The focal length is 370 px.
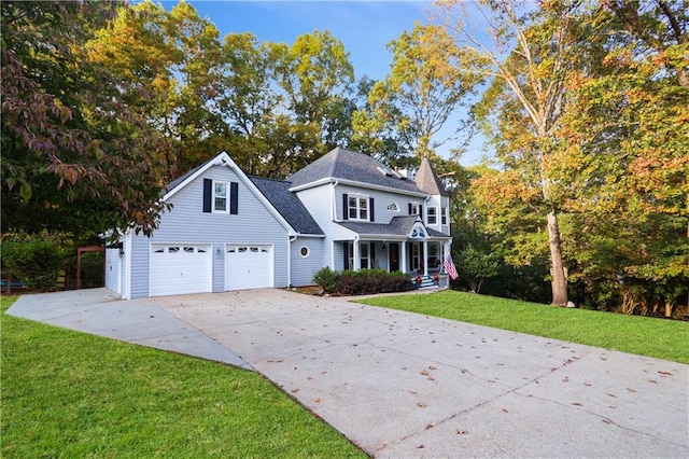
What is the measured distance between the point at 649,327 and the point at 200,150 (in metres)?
24.8

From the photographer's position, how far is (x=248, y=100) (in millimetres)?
27703

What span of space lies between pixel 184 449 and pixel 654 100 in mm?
12999

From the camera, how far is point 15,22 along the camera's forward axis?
148 inches

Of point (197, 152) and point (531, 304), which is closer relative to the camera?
point (531, 304)

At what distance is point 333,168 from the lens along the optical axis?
62.5 ft

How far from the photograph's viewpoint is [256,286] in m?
15.9

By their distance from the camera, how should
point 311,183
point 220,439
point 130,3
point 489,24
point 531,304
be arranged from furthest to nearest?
point 311,183 > point 489,24 > point 531,304 > point 130,3 > point 220,439

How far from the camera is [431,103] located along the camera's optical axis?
31672 mm

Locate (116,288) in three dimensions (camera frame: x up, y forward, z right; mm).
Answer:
(-2313, 14562, -8976)

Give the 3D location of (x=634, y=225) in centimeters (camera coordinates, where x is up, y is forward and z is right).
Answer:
(15, 1498, 1177)

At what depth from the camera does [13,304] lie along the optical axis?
11523 millimetres

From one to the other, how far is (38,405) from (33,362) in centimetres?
188

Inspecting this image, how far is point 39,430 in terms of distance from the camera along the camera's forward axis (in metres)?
3.44

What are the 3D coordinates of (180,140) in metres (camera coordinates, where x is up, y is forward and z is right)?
(5.80, 24.11, -10.71)

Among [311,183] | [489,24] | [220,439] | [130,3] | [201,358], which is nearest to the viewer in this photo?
[220,439]

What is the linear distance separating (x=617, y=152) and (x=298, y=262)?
12.8 meters

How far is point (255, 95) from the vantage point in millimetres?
28203

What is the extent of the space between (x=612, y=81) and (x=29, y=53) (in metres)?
12.6

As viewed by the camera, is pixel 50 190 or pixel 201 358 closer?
pixel 50 190

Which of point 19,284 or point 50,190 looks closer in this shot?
point 50,190

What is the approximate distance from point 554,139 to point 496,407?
11.4 m

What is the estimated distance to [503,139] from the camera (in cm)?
1866
